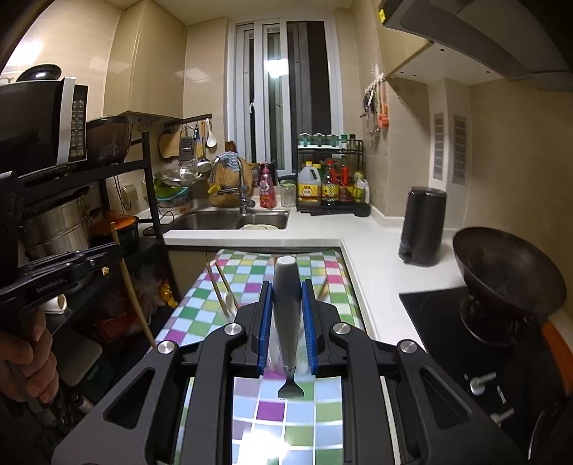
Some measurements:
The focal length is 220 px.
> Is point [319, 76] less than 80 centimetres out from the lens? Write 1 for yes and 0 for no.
0
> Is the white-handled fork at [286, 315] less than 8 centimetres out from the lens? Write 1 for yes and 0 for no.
0
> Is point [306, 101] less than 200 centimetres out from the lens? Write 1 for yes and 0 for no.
1
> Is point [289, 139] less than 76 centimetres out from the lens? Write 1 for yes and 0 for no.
0
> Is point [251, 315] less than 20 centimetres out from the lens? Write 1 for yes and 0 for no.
1
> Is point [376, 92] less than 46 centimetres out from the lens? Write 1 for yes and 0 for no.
0
